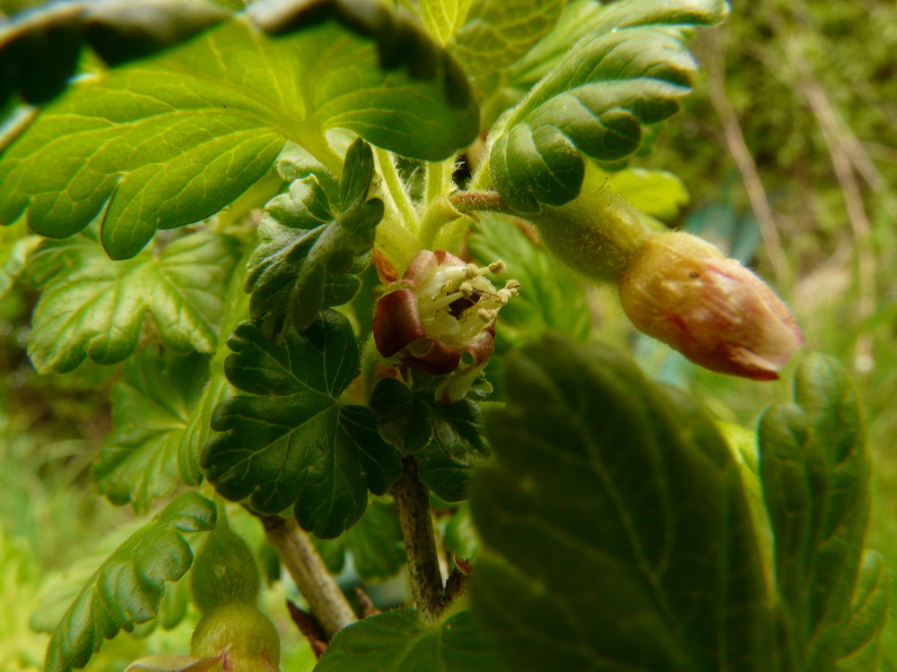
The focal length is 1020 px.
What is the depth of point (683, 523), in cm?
4.3
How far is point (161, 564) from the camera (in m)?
0.060
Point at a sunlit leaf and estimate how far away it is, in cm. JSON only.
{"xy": [126, 298], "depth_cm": 7.3}
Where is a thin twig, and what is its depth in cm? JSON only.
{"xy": [744, 159], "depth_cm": 29.3}
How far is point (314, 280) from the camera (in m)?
0.051
